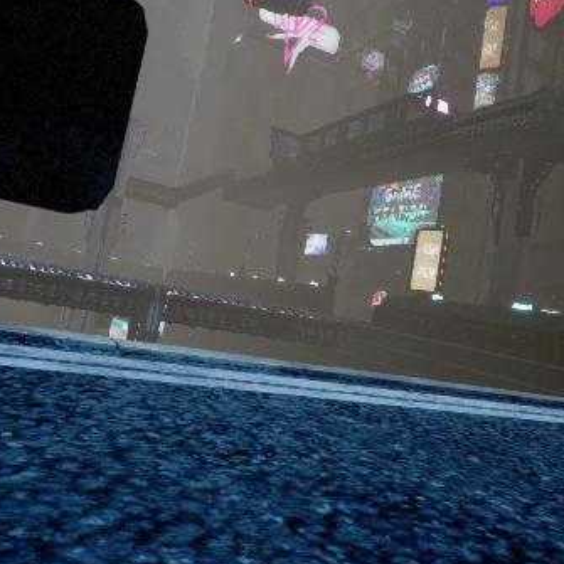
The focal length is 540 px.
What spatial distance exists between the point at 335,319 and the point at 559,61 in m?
23.0

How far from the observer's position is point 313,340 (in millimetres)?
34270

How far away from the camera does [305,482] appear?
1.42 metres

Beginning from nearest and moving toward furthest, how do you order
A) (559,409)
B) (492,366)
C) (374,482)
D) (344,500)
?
(344,500) < (374,482) < (559,409) < (492,366)

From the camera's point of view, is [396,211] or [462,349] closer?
[462,349]

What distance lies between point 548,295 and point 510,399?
118 ft

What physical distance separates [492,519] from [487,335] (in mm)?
26256

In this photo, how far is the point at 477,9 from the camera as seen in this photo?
4713cm

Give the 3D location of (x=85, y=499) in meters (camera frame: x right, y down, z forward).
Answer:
(-0.38, 0.40, 1.07)

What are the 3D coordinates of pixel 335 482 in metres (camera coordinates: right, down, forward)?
(0.14, 0.51, 1.47)

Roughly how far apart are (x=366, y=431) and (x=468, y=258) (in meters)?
47.1

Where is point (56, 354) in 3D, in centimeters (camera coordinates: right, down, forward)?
(-105, 32, 253)

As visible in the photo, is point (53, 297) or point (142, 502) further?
point (53, 297)

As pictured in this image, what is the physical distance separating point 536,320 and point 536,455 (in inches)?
946

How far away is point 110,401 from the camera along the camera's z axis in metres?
1.85

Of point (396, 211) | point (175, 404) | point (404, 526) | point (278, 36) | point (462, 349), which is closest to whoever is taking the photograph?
point (404, 526)

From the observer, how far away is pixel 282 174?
49310mm

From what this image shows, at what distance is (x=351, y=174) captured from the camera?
41941 millimetres

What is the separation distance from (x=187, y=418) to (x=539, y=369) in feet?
78.9

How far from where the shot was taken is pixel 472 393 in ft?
14.3

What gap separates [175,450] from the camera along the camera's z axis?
147cm

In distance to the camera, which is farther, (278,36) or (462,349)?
(278,36)

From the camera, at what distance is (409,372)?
2961 centimetres
